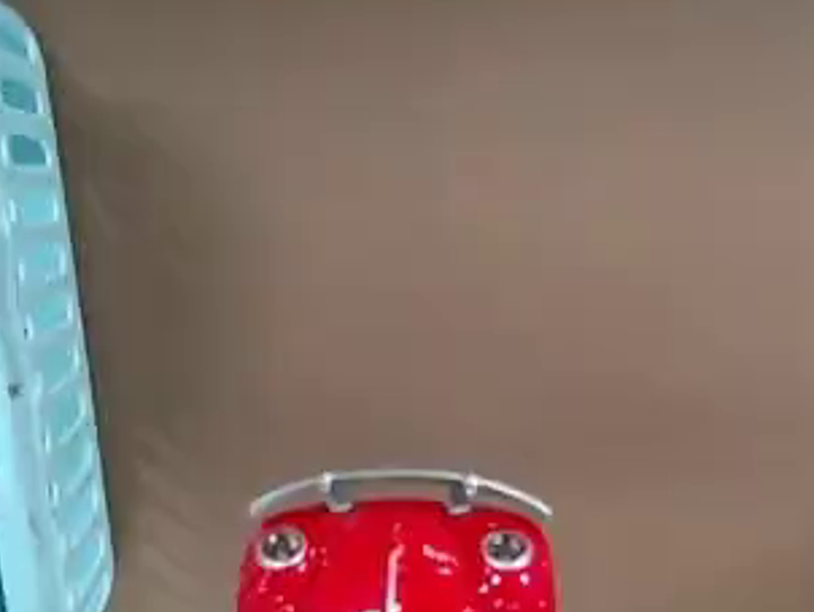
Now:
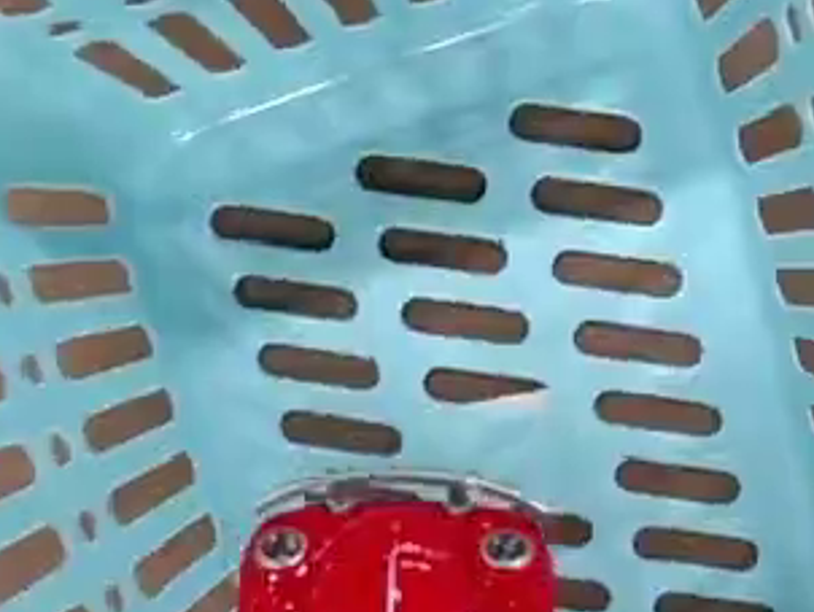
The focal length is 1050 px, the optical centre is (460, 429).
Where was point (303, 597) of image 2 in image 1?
moved
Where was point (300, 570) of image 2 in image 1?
moved
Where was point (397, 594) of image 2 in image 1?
moved
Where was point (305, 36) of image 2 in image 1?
out of view
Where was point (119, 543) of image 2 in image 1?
out of view
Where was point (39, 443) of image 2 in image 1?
out of view
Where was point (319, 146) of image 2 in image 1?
out of view
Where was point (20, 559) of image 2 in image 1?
out of view
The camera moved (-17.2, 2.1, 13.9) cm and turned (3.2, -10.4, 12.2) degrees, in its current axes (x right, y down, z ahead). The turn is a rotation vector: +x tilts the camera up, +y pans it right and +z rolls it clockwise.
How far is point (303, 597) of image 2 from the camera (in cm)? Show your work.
In image 1: it moved, so can't triangulate
Depth ≈ 14.1 cm
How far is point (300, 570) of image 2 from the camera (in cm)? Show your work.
In image 1: it moved, so can't triangulate
Depth ≈ 14.3 cm
